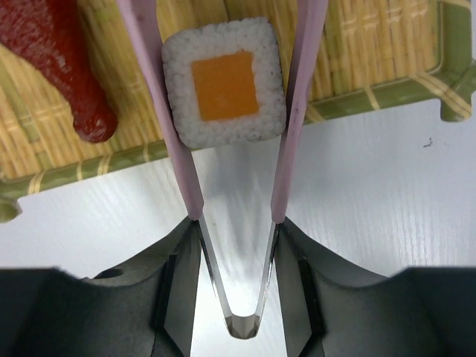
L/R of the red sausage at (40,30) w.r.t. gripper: Left
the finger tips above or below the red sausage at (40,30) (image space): Below
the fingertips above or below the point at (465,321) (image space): Above
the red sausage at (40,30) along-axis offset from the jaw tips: 2.5 cm
